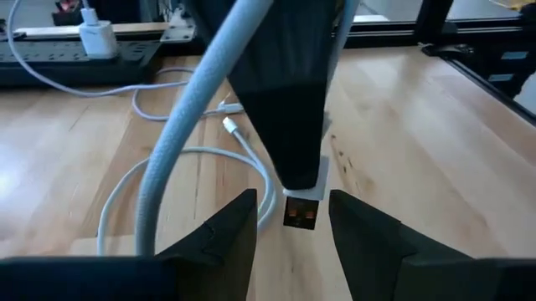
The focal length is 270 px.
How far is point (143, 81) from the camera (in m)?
0.36
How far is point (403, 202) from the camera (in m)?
0.22
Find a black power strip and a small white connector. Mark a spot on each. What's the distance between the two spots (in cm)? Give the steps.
Black power strip: pixel (59, 59), depth ≈ 34.3 cm
Small white connector: pixel (97, 37), depth ≈ 33.2 cm
Difference in the image plane ≈ 6.1 cm
Depth difference = 34.3 − 33.2 = 1.1 cm
Distance = √(difference in the image plane² + depth difference²) = √(6.1² + 1.1²) = 6.2 cm
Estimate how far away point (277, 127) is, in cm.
8.8
